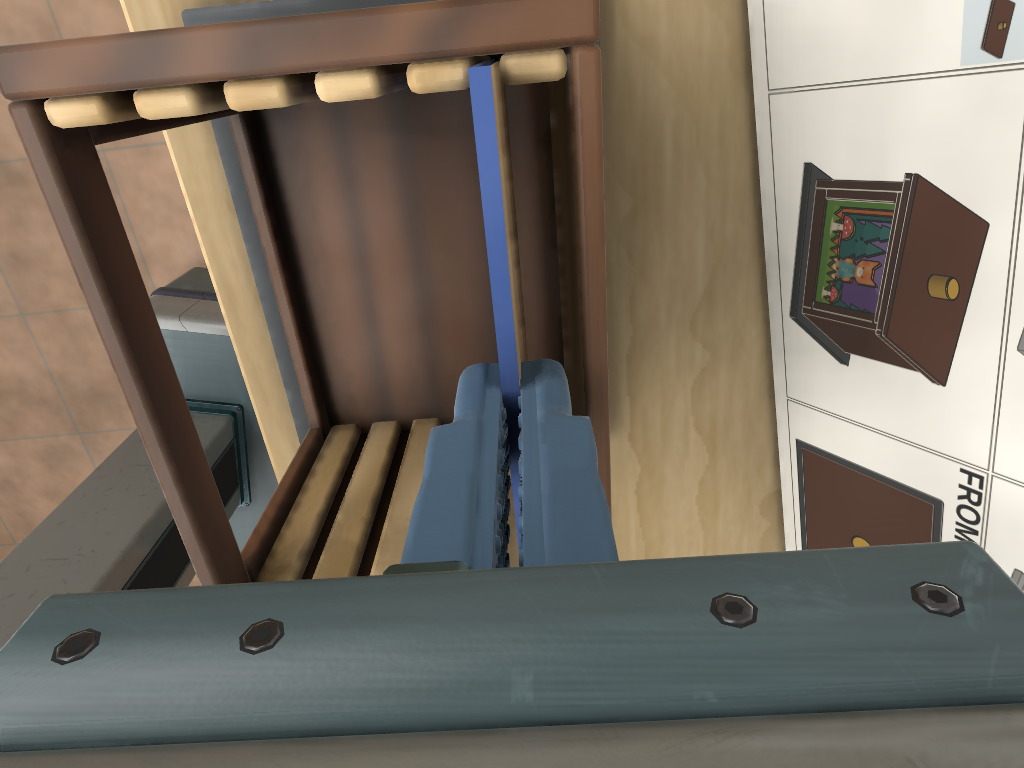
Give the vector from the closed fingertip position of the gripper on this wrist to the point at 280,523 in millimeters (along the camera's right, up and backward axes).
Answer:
(-86, -48, -75)

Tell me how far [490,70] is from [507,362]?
0.058 m

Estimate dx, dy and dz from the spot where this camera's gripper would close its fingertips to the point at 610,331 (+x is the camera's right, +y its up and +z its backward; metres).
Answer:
(0.045, 0.027, -0.138)

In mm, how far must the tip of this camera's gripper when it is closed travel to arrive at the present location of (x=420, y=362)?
131

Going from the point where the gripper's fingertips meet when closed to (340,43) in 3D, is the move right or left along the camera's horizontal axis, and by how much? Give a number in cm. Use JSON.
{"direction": "left", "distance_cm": 3.4}

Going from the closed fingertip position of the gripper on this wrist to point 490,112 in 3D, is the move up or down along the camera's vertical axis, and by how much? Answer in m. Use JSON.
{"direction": "up", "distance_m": 0.053}

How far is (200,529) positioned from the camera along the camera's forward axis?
18.4 cm

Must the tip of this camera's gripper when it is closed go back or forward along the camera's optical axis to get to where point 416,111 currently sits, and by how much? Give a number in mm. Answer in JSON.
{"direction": "forward", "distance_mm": 77}

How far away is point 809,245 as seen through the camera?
0.258 metres

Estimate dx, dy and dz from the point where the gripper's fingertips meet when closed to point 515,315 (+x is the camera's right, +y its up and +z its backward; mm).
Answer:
(0, 19, 12)

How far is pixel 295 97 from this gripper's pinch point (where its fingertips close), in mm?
83

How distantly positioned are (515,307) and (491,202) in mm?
35

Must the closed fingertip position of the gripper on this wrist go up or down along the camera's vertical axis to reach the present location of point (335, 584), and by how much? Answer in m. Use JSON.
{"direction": "down", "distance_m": 0.020}

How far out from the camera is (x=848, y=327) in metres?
0.258

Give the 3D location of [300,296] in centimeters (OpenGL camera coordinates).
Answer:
(-8.9, 3.7, -27.4)

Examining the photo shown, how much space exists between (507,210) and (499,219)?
2.3 centimetres

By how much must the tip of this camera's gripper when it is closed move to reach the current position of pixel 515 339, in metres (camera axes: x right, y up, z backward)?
(0.000, 0.013, 0.023)

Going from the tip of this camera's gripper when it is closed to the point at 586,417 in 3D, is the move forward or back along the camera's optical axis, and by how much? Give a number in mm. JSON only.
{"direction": "back", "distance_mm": 33}

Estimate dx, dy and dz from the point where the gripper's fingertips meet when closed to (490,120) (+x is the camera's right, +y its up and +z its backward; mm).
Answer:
(-5, 52, 44)

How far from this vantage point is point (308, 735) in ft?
0.202
